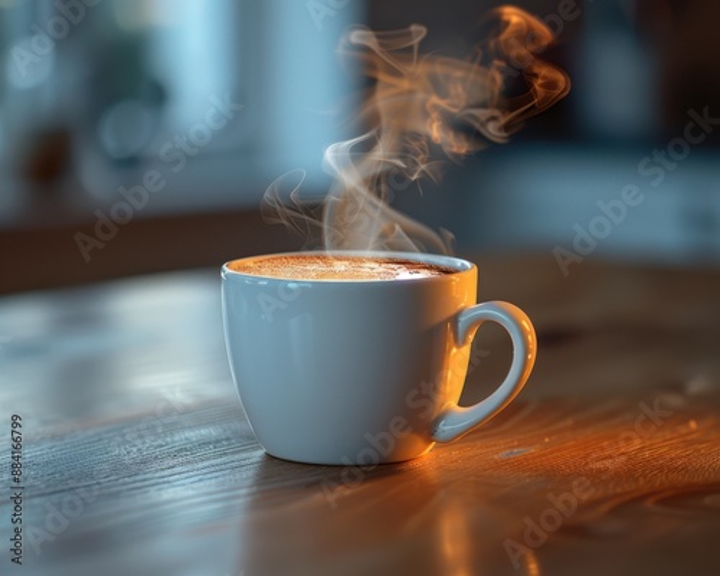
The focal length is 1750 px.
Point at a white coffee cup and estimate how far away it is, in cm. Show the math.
Position in the image: (363, 359)
Opposite edges: (231, 362), (533, 356)
Apparent size = √((533 - 231)² + (362 - 356)²) = 302 px
Physical size ≈ 10.4 cm
Distance from the camera = focal length × physical size / apparent size = 1750 × 10.4 / 302 = 60.3 cm
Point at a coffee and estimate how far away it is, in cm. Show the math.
Position in the image: (339, 268)
Opposite edges: (229, 265), (454, 271)
Apparent size = √((454 - 229)² + (271 - 265)²) = 225 px
Physical size ≈ 8.2 cm
Distance from the camera = focal length × physical size / apparent size = 1750 × 8.2 / 225 = 63.8 cm
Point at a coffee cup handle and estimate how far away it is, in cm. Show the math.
Position in the image: (513, 379)
Opposite edges: (450, 441), (516, 307)
Apparent size = √((516 - 450)² + (441 - 307)²) = 149 px
Physical size ≈ 5.2 cm
Distance from the camera = focal length × physical size / apparent size = 1750 × 5.2 / 149 = 61.1 cm
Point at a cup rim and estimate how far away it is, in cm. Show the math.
Position in the image: (367, 254)
Opposite edges: (221, 271), (474, 265)
Apparent size = √((474 - 221)² + (271 - 265)²) = 253 px
Physical size ≈ 9.2 cm
Distance from the camera = focal length × physical size / apparent size = 1750 × 9.2 / 253 = 63.6 cm
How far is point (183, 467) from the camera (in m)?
0.595
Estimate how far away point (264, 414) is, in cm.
61.0
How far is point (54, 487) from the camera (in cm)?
57.3
